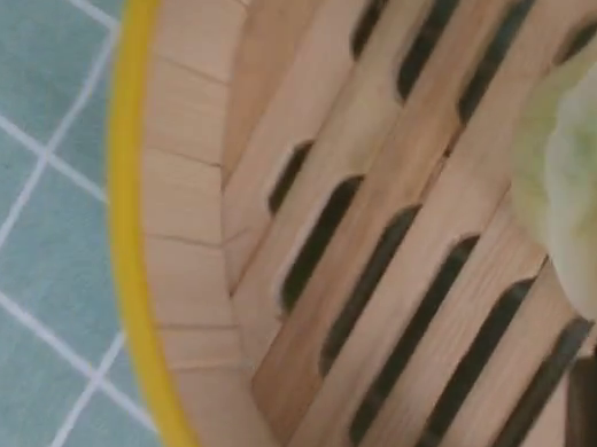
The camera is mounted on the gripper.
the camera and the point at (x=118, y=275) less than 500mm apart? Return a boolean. true
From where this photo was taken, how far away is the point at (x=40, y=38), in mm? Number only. 324
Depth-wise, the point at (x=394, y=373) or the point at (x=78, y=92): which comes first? point at (x=394, y=373)
